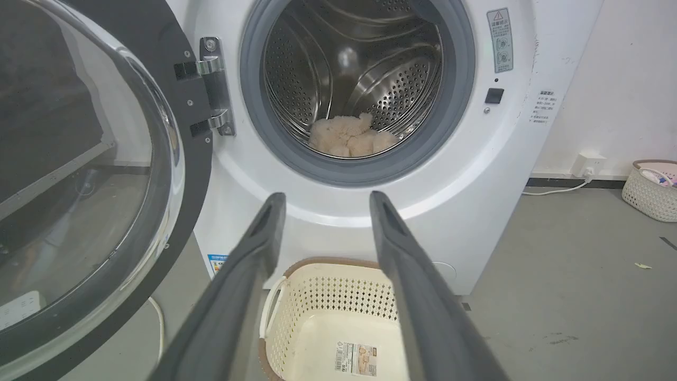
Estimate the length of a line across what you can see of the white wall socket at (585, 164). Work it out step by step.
Actual size ≈ 10.9 cm
Edges: (575, 160), (600, 171)
Size in the image = √((600 - 575)² + (171 - 160)²) = 27 px
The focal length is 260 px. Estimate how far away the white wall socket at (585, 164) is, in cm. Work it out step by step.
Depth = focal length × actual size / size in the image = 260 × 10.9 / 27 = 105.0 cm
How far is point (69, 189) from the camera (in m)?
0.258
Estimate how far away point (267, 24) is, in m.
0.340
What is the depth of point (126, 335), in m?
0.535
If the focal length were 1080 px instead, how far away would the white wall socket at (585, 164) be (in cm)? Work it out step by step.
Depth = focal length × actual size / size in the image = 1080 × 10.9 / 27 = 436.0 cm
